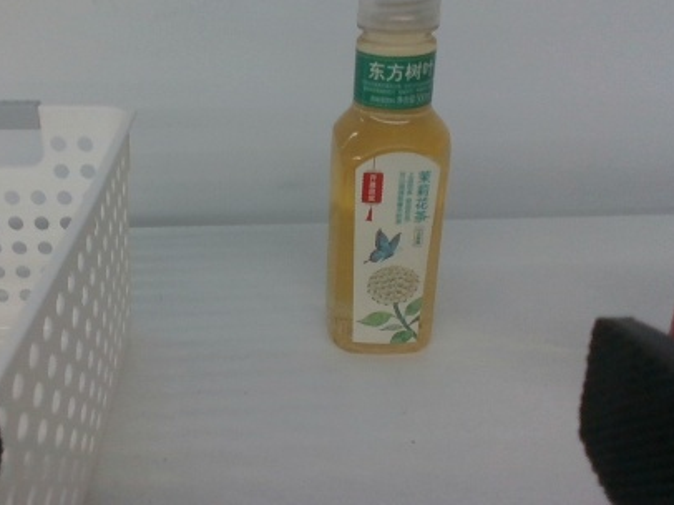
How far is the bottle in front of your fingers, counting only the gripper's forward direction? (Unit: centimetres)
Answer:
~25.7 cm.
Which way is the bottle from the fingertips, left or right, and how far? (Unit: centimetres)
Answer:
6.3 cm to the right.
